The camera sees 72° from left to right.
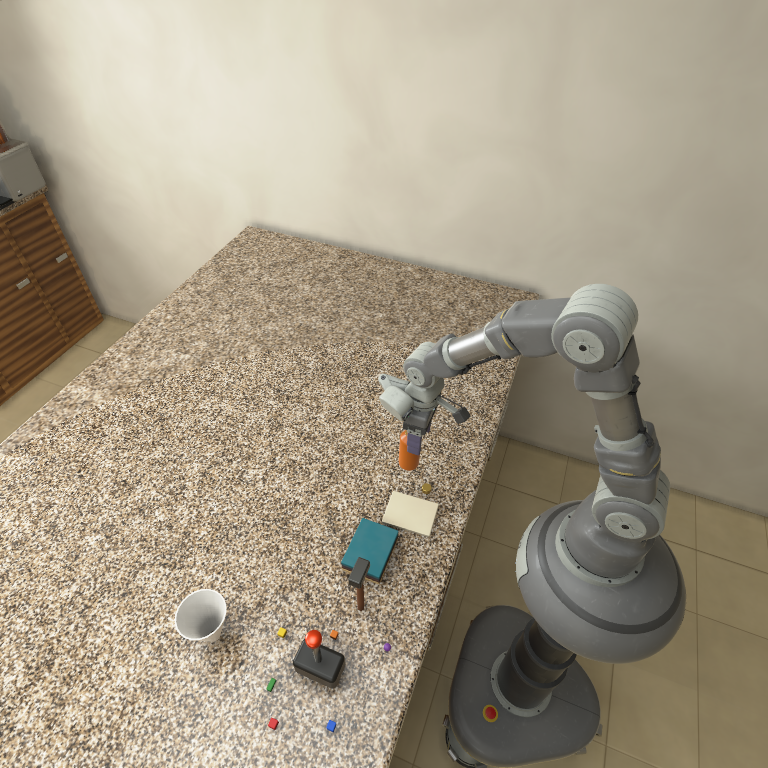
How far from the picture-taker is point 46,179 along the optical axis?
2736mm

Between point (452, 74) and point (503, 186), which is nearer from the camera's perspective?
point (452, 74)

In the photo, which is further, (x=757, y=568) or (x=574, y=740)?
(x=757, y=568)

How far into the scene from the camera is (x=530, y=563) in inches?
43.08

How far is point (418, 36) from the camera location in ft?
5.392

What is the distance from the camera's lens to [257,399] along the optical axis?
5.492 feet

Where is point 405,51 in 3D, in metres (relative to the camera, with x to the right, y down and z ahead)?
(0.069, -1.064, 1.686)

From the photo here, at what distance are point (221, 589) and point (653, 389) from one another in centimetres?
184.8

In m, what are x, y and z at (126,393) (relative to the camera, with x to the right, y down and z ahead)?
(-0.823, 0.030, 1.684)

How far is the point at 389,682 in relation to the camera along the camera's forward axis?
1.122 meters

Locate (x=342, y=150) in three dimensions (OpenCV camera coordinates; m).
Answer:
(-0.158, -0.887, 2.000)

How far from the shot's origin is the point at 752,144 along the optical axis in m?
1.510

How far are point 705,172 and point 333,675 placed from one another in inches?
67.92

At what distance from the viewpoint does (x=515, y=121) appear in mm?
1704

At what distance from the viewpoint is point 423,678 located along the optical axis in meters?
1.959

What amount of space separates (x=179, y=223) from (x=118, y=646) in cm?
202.0

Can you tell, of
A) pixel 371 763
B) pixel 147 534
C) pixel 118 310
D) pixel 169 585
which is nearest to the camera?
pixel 371 763

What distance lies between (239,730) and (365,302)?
141.6cm

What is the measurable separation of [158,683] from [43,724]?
0.727 ft

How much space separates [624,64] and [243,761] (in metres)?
1.957

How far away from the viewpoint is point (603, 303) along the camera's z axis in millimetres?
700

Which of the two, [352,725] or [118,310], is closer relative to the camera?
[352,725]

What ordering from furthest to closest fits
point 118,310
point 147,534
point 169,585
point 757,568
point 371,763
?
point 118,310 → point 757,568 → point 147,534 → point 169,585 → point 371,763
